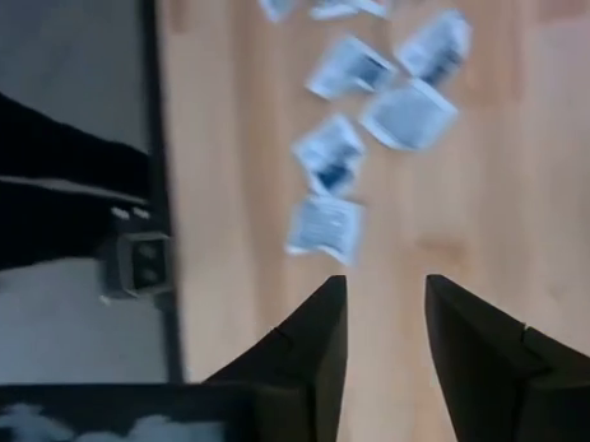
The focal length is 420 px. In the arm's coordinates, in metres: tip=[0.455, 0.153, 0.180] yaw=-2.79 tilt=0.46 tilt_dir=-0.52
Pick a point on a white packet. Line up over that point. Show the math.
White packet: pixel (432, 52)
Where the gripper would land: (453, 252)
Gap right in the image ≈ -0.014 m
Gap up in the image ≈ 0.136 m
Image right, in the arm's axes = (cos(yaw), sin(yaw)) = (cos(-2.79), sin(-2.79)) = (-0.939, -0.344)
Image up, in the arm's axes = (-sin(yaw), cos(yaw)) = (0.344, -0.939)
Move = gap right × image right + gap up × image up = -0.014 × (-0.939, -0.344) + 0.136 × (0.344, -0.939) = (0.060, -0.123) m
Goal = tip + move = (0.455, 0.153) + (0.060, -0.123) = (0.515, 0.030) m
Length of the move = √(0.060² + (-0.123)²) = 0.137 m
Lined up before moving (within 0.02 m)? 0.137 ≥ 0.02, so no
